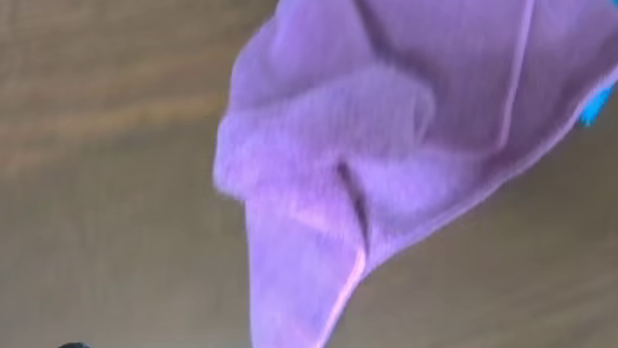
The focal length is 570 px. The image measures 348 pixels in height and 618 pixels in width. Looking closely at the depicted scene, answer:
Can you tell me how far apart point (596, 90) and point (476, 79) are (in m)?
0.061

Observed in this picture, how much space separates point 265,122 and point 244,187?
37 mm

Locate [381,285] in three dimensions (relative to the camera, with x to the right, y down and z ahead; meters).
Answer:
(0.038, 0.058, 0.293)

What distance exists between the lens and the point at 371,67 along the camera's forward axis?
0.262 metres

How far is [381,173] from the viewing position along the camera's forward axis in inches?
11.79

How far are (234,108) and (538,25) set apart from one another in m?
0.167

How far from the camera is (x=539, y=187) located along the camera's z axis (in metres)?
0.296

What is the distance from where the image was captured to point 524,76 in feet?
0.969

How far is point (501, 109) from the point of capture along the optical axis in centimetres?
29.3

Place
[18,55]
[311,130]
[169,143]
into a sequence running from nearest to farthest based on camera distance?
[311,130] < [169,143] < [18,55]

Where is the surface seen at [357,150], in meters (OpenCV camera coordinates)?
(0.022, -0.011, 0.257)

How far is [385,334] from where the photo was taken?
0.287m

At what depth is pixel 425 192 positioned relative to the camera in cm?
29.6

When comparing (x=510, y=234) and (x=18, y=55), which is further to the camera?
(x=18, y=55)

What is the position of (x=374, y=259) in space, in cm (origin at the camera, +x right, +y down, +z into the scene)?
(3.4, 4.3, 28.7)

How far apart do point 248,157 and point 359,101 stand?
2.22 inches

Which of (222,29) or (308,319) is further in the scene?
(222,29)

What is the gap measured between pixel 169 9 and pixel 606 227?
0.902ft

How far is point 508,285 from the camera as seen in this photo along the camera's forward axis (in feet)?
0.938

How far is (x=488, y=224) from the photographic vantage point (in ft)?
0.965

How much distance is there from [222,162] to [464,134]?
12.6cm

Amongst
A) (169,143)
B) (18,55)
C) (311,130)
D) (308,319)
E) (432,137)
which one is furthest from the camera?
(18,55)

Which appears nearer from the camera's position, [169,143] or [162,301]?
[162,301]
